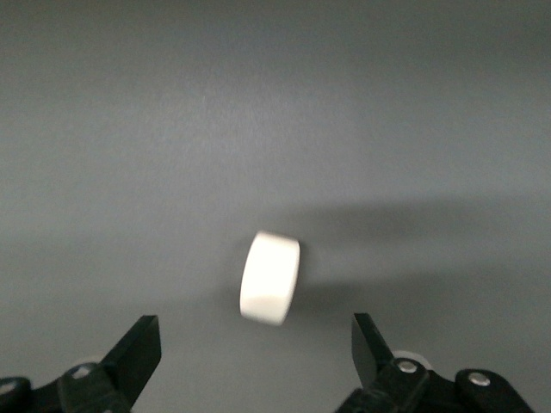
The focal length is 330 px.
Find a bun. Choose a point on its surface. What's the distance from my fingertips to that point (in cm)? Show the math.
Where the fingertips would meet: pixel (257, 336), depth ≈ 16.4 cm
Bun: pixel (270, 278), depth ≈ 22.0 cm
Forward = object depth - fingertip depth = 22.0 - 16.4 = 5.6 cm
Right of the fingertips ≈ 0.5 cm
Down from the fingertips ≈ -1.7 cm
Distance = √(forward² + right² + down²) = √(5.6² + 0.5² + (-1.7)²) = 5.9 cm
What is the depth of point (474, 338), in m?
0.260
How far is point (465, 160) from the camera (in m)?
0.247
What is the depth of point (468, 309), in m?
0.258
